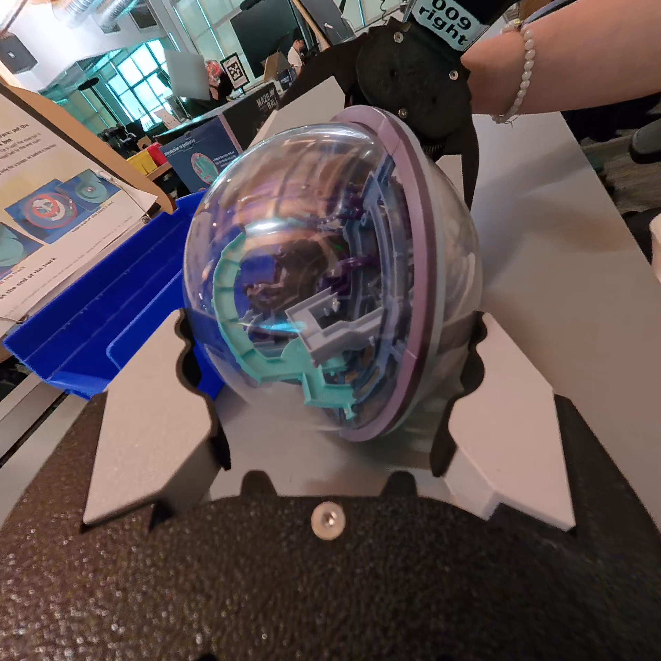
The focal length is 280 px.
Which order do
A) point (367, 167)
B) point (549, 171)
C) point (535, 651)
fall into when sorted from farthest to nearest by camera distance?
1. point (549, 171)
2. point (367, 167)
3. point (535, 651)

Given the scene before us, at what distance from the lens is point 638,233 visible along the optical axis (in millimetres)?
279

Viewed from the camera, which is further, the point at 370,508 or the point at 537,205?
the point at 537,205

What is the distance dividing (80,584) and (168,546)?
0.015 m

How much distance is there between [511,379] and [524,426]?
0.019 m

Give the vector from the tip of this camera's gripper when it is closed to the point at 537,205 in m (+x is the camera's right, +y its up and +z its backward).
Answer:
(0.200, 0.106, -0.114)

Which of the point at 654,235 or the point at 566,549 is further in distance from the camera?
the point at 654,235

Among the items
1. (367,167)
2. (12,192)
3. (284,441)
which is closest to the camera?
(367,167)

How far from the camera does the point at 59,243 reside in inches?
13.16

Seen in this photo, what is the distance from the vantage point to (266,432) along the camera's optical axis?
0.212 m

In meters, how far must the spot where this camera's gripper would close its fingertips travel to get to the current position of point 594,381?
0.152

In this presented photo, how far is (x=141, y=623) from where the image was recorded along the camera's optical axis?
0.128 feet

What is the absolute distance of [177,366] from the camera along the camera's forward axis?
0.296 feet

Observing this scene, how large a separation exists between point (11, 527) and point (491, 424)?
0.345 ft

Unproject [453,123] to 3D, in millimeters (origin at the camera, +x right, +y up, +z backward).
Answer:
(79, 132, -177)

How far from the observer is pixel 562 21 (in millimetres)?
215

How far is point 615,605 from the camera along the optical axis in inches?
1.73

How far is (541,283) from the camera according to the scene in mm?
208

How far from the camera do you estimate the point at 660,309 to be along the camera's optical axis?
16.5 centimetres

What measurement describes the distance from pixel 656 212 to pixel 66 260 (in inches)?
26.25

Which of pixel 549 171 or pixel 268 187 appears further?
pixel 549 171

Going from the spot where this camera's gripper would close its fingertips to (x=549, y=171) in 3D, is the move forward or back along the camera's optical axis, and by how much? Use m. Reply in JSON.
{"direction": "forward", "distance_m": 0.141}

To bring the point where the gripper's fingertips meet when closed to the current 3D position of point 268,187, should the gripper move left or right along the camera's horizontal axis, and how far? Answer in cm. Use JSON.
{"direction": "left", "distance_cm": 2.6}

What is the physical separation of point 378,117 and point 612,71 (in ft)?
0.884

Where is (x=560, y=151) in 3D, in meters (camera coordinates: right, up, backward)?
(0.257, 0.200, -0.310)

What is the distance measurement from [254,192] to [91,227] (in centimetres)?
37.7

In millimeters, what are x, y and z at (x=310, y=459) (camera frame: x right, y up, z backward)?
(-14, -86, -185)
